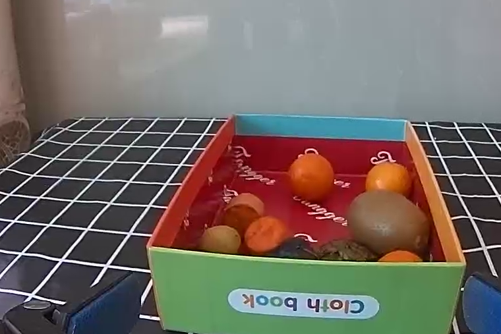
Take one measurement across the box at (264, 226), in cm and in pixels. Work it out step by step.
Actual size: about 16.7 cm
Opposite edges: (158, 223), (455, 234)
Size in pixels = sqrt((455 - 158)^2 + (234 - 223)^2) = 297 px
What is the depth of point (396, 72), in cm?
64.1
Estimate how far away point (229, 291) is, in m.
0.244
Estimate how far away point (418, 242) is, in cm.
30.2
